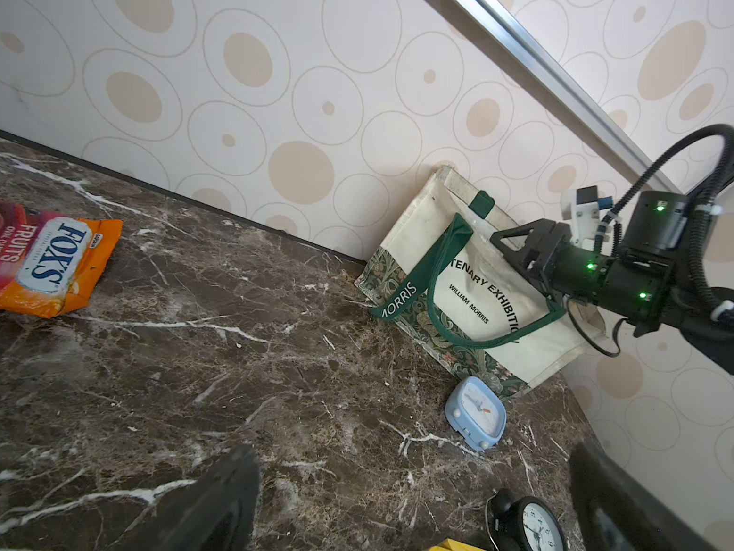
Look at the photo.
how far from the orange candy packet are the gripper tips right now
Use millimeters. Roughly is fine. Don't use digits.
four hundred seventeen millimetres
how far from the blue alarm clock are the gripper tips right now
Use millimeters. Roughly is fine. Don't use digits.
four hundred thirty-seven millimetres
